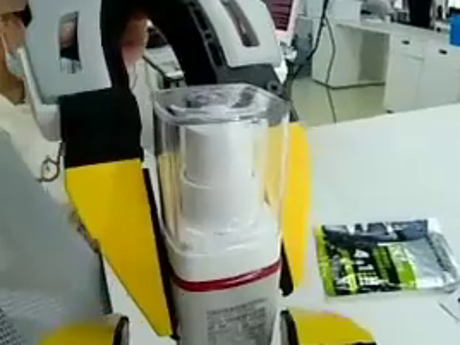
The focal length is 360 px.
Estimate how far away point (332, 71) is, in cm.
357.1
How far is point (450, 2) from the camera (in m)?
4.209
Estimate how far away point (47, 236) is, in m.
0.312
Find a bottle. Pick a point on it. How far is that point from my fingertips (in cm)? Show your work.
Where the fingertips would meet: at (235, 306), depth ≈ 12.8 cm
Bottle: at (220, 131), depth ≈ 7.3 cm
Forward = object depth - fingertip depth = 7.3 - 12.8 = -5.5 cm
Right of the fingertips ≈ -0.8 cm
Down from the fingertips ≈ -6.1 cm
Total distance = √(forward² + right² + down²) = √((-5.5)² + (-0.8)² + (-6.1)²) = 8.3 cm
